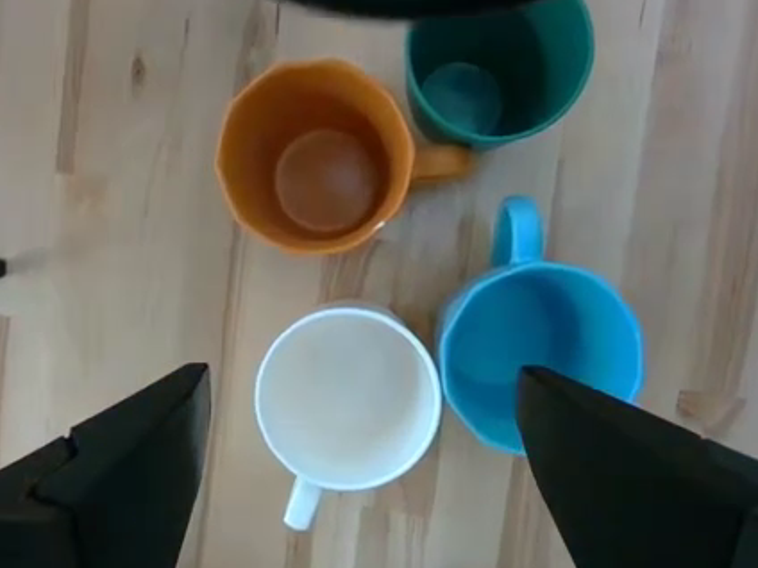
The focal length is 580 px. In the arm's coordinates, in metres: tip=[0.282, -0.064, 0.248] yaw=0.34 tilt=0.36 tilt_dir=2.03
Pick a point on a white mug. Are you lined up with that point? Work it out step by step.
White mug: pixel (349, 395)
Spot straight below the gripper: (352, 330)
Error right in the image: about -0.001 m
Error up in the image: about -0.035 m
Image right, in the arm's axes = (cos(yaw), sin(yaw)) = (cos(0.34), sin(0.34)) = (0.943, 0.333)
Image up, in the arm's axes = (-sin(yaw), cos(yaw)) = (-0.333, 0.943)
Move = error right * image right + error up * image up = -0.001 * (0.943, 0.333) + (-0.035) * (-0.333, 0.943) = (0.011, -0.033) m
New position = tip + move = (0.282, -0.064) + (0.011, -0.033) = (0.293, -0.097) m
Length of the move = sqrt(0.011^2 + (-0.033)^2) = 0.035 m
Lined up (within 0.02 m)? 0.035 >= 0.02, so no
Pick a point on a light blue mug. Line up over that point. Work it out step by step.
Light blue mug: pixel (535, 315)
Spot straight below the gripper: (352, 330)
Error right in the image: about 0.110 m
Error up in the image: about 0.004 m
Image right, in the arm's axes = (cos(yaw), sin(yaw)) = (cos(0.34), sin(0.34)) = (0.943, 0.333)
Image up, in the arm's axes = (-sin(yaw), cos(yaw)) = (-0.333, 0.943)
Move = error right * image right + error up * image up = 0.110 * (0.943, 0.333) + 0.004 * (-0.333, 0.943) = (0.102, 0.040) m
New position = tip + move = (0.282, -0.064) + (0.102, 0.040) = (0.384, -0.024) m
Length of the move = sqrt(0.102^2 + 0.040^2) = 0.110 m
Already lined up (within 0.02 m)? 0.110 >= 0.02, so no
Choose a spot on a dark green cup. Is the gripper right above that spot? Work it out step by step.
Dark green cup: pixel (499, 65)
Spot straight below the gripper: (352, 330)
Error right in the image: about 0.084 m
Error up in the image: about 0.145 m
Image right, in the arm's axes = (cos(yaw), sin(yaw)) = (cos(0.34), sin(0.34)) = (0.943, 0.333)
Image up, in the arm's axes = (-sin(yaw), cos(yaw)) = (-0.333, 0.943)
Move = error right * image right + error up * image up = 0.084 * (0.943, 0.333) + 0.145 * (-0.333, 0.943) = (0.031, 0.165) m
New position = tip + move = (0.282, -0.064) + (0.031, 0.165) = (0.313, 0.101) m
Length of the move = sqrt(0.031^2 + 0.165^2) = 0.168 m
Lined up (within 0.02 m)? 0.168 >= 0.02, so no
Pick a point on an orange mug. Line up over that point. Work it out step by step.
Orange mug: pixel (320, 163)
Spot straight below the gripper: (352, 330)
Error right in the image: about -0.017 m
Error up in the image: about 0.094 m
Image right, in the arm's axes = (cos(yaw), sin(yaw)) = (cos(0.34), sin(0.34)) = (0.943, 0.333)
Image up, in the arm's axes = (-sin(yaw), cos(yaw)) = (-0.333, 0.943)
Move = error right * image right + error up * image up = -0.017 * (0.943, 0.333) + 0.094 * (-0.333, 0.943) = (-0.047, 0.083) m
New position = tip + move = (0.282, -0.064) + (-0.047, 0.083) = (0.235, 0.019) m
Length of the move = sqrt((-0.047)^2 + 0.083^2) = 0.095 m
Already lined up (within 0.02 m)? 0.095 >= 0.02, so no
